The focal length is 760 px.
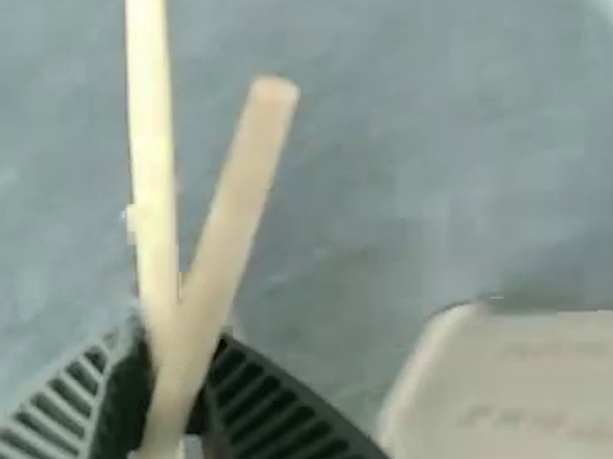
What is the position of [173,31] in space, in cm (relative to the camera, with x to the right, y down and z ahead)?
(-5.0, -7.4, 28.2)

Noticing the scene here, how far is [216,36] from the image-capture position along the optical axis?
0.951ft

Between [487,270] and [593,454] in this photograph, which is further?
[487,270]

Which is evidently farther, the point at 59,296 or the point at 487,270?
the point at 487,270

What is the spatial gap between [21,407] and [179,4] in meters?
0.214

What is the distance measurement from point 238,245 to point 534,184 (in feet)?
0.896

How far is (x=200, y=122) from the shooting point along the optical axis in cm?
28.3

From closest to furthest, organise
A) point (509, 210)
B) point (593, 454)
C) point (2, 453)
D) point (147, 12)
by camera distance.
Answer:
point (2, 453), point (147, 12), point (593, 454), point (509, 210)

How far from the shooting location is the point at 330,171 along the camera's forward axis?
1.003 feet

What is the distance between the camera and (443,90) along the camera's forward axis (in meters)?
0.335

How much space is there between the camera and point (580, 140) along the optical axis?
368 mm

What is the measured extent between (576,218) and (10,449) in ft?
1.030

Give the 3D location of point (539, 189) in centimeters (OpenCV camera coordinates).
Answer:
(10.3, -1.8, 35.4)

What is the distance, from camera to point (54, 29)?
0.860 feet

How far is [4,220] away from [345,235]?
5.12 inches

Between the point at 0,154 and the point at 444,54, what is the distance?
0.626ft

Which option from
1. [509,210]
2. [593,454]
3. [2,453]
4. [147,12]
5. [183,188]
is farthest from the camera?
[509,210]

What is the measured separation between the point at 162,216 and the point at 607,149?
30.4 centimetres

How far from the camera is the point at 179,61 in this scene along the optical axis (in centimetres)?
28.2

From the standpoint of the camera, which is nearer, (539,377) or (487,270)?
(539,377)

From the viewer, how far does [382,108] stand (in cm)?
32.0

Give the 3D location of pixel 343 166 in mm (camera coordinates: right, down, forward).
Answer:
(15, -25, 309)

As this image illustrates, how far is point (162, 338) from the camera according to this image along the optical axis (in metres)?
0.123
